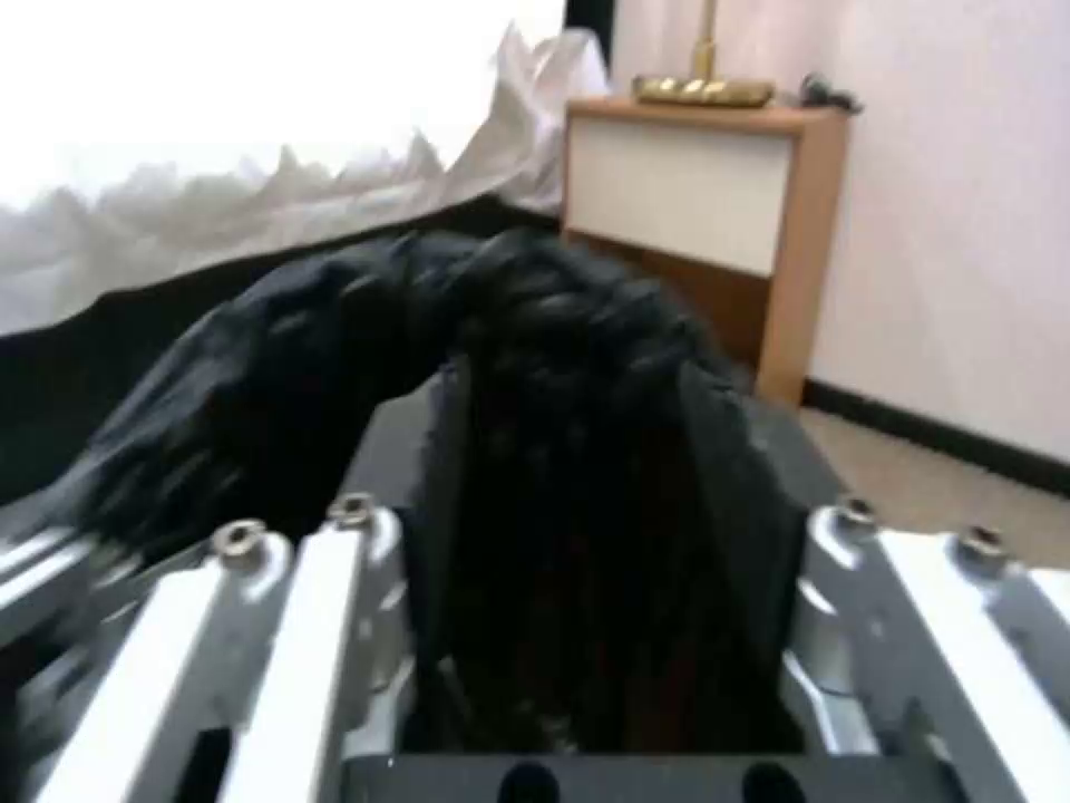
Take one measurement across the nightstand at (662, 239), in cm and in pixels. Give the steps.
Actual size ≈ 48.7 cm
Edges: (563, 227), (827, 260)
Size in pixels = √((827 − 563)² + (260 − 227)²) = 266 px
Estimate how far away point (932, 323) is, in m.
0.967
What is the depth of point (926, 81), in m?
0.895
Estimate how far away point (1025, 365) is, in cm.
90.1
